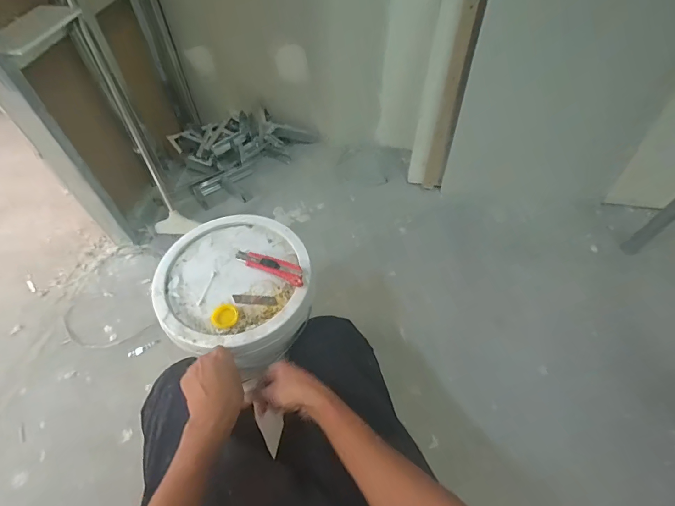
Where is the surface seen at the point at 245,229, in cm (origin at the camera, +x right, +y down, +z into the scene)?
(-18.9, -4.7, 71.9)

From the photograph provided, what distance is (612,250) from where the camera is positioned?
1.04 metres

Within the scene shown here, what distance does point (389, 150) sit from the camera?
53.92 inches

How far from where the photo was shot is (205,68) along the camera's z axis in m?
1.25

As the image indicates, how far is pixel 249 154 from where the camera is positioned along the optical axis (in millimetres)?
1343

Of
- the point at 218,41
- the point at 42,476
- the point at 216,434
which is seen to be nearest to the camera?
the point at 216,434

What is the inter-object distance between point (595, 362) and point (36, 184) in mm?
1883

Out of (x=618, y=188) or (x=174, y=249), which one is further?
(x=618, y=188)

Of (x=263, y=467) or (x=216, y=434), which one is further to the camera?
(x=263, y=467)

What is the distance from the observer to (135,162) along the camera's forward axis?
1194mm

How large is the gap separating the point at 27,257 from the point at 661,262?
6.378 feet

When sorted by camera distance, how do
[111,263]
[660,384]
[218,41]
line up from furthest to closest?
[218,41] → [111,263] → [660,384]

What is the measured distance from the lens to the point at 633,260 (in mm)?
1033

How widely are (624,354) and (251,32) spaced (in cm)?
145.3

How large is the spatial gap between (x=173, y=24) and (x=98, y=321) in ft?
3.12

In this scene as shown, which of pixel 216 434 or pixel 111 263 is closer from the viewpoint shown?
pixel 216 434

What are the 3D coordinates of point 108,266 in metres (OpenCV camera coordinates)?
(-0.704, 0.040, 1.080)

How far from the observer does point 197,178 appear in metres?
1.29

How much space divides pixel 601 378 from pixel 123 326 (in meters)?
1.28

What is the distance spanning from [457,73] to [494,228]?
1.620 feet

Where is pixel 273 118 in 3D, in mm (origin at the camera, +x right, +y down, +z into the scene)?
(-246, -518, 1358)

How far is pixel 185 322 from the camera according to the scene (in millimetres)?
606

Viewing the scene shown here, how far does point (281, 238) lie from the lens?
709 millimetres
